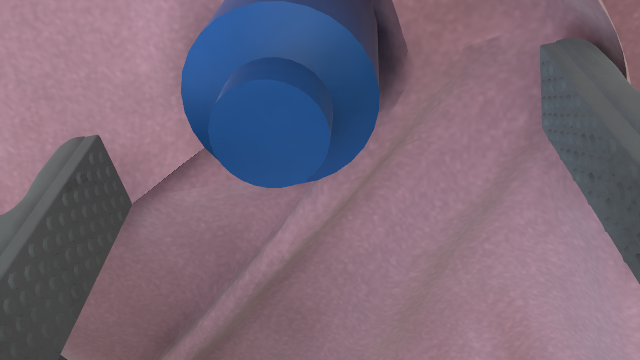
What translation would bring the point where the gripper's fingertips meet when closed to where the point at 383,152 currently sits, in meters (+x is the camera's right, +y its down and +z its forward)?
(0.017, 0.004, 0.014)

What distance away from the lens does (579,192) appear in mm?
151

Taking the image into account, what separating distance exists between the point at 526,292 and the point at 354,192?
74 mm

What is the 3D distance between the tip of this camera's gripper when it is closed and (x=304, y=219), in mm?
37

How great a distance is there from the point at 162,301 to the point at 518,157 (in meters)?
0.136

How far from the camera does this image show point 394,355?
0.226 metres

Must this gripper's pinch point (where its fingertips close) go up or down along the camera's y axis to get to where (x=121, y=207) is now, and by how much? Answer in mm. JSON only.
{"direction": "down", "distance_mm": 19}

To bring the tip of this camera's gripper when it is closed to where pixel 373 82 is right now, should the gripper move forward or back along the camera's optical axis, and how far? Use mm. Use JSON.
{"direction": "back", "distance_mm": 23}

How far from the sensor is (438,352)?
22.3 centimetres

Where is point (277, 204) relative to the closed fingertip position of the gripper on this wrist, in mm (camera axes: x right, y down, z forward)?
(-13, 20, 47)

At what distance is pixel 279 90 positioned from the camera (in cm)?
10.8

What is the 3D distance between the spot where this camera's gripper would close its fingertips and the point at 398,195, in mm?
45

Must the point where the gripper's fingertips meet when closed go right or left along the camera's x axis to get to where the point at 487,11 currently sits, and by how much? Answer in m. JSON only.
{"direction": "right", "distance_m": 0.040}

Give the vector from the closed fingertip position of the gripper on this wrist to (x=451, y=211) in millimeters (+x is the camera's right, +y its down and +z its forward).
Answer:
(38, 21, 24)

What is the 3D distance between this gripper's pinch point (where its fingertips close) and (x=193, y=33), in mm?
47

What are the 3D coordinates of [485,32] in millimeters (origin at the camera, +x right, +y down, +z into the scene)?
(39, -35, 142)

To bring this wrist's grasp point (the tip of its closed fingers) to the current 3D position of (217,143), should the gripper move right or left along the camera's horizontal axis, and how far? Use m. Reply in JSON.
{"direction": "left", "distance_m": 0.019}

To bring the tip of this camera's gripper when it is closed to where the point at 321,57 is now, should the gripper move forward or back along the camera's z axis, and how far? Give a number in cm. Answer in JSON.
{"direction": "back", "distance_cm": 2.9}

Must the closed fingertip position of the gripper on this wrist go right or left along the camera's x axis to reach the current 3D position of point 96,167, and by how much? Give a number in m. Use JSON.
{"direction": "left", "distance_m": 0.053}

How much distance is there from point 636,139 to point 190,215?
0.137 meters
